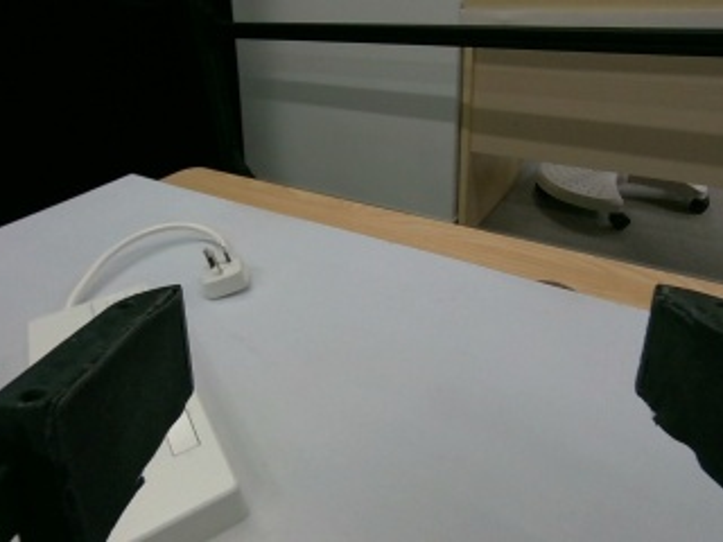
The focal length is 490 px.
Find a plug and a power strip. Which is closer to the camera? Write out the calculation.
Plug: at (224, 278), depth ≈ 39.4 cm
Power strip: at (186, 504), depth ≈ 22.2 cm
Comparison: 22.2 < 39.4
Closer: power strip
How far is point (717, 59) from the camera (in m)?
1.13
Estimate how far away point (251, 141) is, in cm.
184.7
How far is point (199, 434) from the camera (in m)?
0.26
